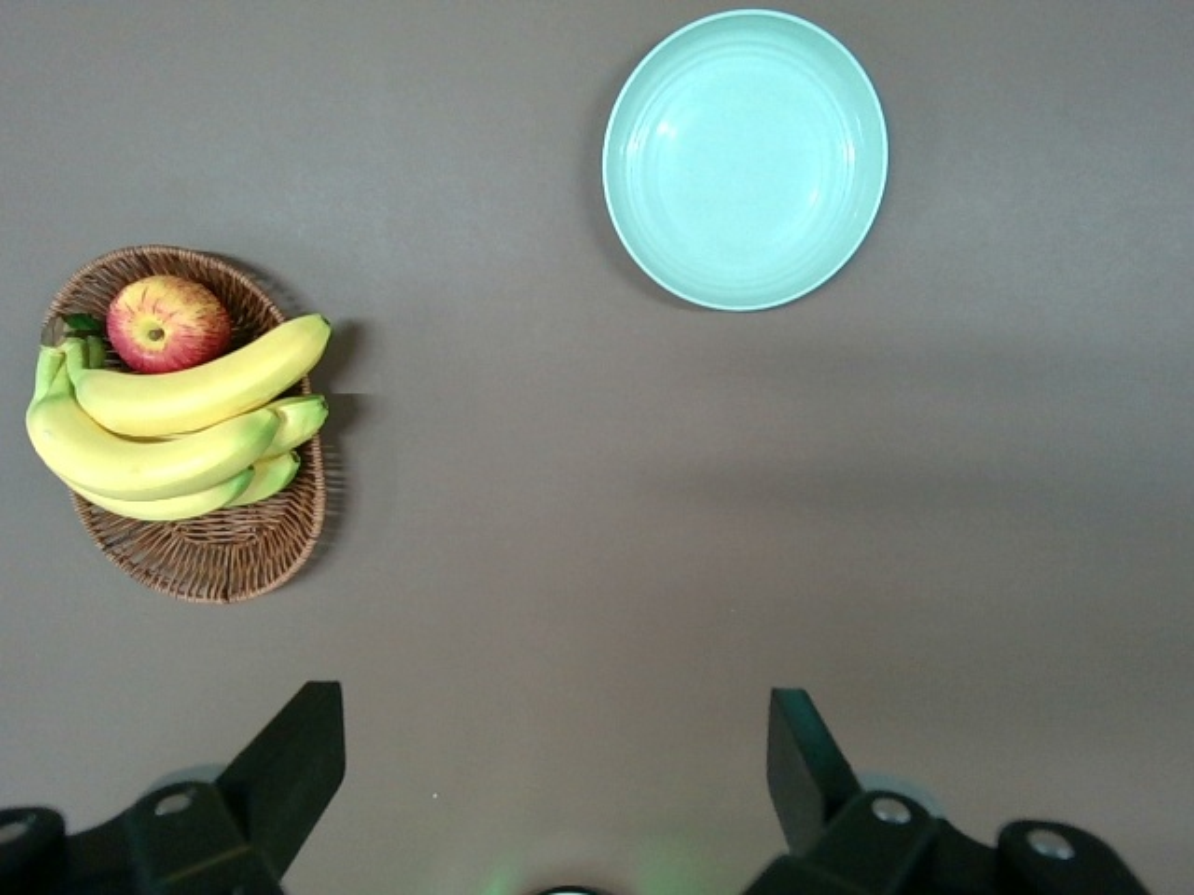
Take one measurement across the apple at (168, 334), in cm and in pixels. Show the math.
Real size ≈ 6.6 cm
Edges: (168, 276), (168, 371)
Apparent size = 371 - 276 = 95 px
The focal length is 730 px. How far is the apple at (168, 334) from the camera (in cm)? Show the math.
Distance = focal length * real size / apparent size = 730 * 6.6 / 95 = 50.7 cm
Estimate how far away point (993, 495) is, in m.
0.581
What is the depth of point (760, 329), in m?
0.553
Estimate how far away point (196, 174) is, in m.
0.534
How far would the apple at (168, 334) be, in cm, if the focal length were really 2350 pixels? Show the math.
Distance = focal length * real size / apparent size = 2350 * 6.6 / 95 = 163.3 cm
